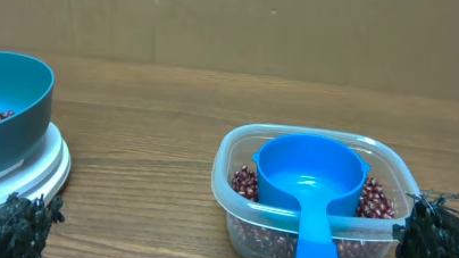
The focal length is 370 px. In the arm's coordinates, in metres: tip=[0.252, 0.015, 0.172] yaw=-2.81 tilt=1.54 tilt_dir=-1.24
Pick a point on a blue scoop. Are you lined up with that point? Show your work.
Blue scoop: at (313, 169)
Going straight down, the gripper lands: below the image
Gap right in the image ≈ 0.088 m
Gap up in the image ≈ 0.201 m
Image right, in the arm's axes = (cos(yaw), sin(yaw)) = (cos(-2.81), sin(-2.81)) = (-0.946, -0.326)
Image up, in the arm's axes = (-sin(yaw), cos(yaw)) = (0.326, -0.946)
Move = gap right × image right + gap up × image up = 0.088 × (-0.946, -0.326) + 0.201 × (0.326, -0.946) = (-0.018, -0.219) m
Goal = tip + move = (0.252, 0.015) + (-0.018, -0.219) = (0.234, -0.204) m
Length of the move = √((-0.018)² + (-0.219)²) = 0.220 m
Lined up (within 0.02 m)? 0.220 ≥ 0.02, so no
